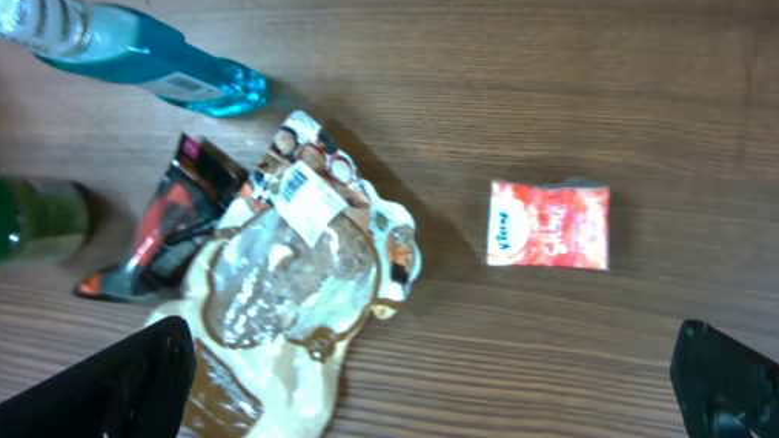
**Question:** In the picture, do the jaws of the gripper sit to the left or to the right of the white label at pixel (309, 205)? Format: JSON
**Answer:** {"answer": "right"}

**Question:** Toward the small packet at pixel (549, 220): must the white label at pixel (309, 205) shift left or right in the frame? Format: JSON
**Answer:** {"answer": "right"}

